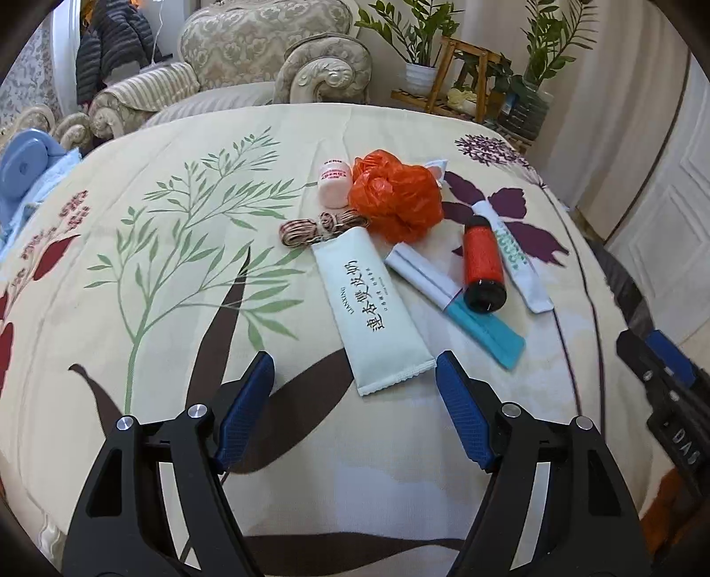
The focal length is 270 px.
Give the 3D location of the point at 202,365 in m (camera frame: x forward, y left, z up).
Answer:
(0.114, 0.074, -0.038)

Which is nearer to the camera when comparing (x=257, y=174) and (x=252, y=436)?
(x=252, y=436)

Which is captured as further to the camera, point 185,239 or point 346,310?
point 185,239

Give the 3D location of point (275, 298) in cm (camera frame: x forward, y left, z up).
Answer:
(14.1, 4.3, -0.6)

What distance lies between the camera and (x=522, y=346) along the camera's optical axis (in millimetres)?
130

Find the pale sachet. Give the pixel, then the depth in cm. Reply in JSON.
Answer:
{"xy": [372, 310], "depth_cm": 13.0}

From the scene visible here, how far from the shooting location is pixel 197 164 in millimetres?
223

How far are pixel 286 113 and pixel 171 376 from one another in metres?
0.341

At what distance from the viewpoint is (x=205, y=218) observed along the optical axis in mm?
174

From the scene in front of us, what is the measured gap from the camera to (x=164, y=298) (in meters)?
0.133

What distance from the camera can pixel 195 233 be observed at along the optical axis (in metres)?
0.165

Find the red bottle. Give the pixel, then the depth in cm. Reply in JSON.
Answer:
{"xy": [483, 263], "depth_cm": 13.2}

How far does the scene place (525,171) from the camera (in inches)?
10.30

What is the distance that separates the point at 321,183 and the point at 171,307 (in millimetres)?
124

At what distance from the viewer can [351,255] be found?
148 millimetres

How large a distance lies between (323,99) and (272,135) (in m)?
0.699

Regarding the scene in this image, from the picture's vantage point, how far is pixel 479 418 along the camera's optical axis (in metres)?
0.071

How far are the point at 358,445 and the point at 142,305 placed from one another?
0.144m

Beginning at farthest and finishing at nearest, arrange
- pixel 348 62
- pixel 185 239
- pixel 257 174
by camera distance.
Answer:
pixel 348 62 > pixel 257 174 > pixel 185 239
